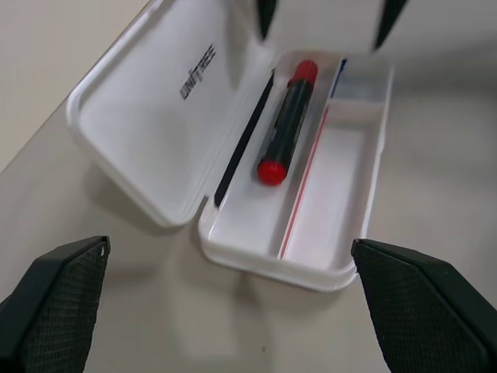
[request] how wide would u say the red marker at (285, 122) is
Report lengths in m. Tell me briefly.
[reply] Maybe 0.018m.
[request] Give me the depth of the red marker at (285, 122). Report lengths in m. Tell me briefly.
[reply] 0.252m from the camera.
